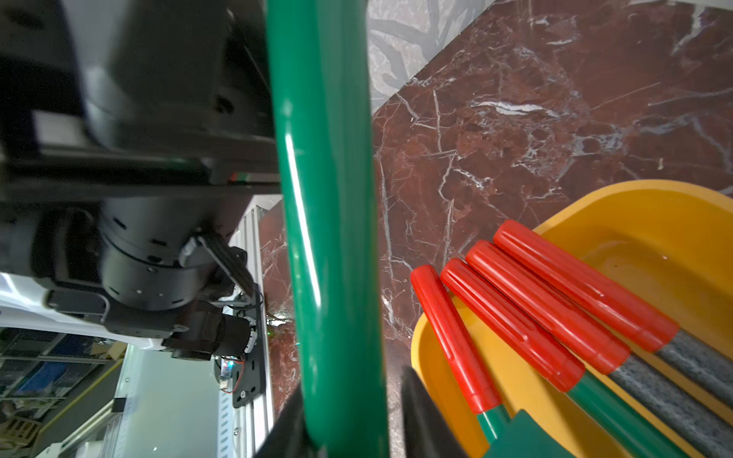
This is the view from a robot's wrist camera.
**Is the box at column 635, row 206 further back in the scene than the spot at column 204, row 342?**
Nope

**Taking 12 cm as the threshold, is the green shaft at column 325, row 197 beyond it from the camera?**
Nope

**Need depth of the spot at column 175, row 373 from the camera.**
57.6 cm

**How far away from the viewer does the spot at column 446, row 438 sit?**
6.3 cm

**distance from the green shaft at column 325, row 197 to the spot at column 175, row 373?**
72.7 cm

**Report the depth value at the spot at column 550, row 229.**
21.7 cm

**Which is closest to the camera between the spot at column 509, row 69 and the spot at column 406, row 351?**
The spot at column 406, row 351

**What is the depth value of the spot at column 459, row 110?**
41.8 cm

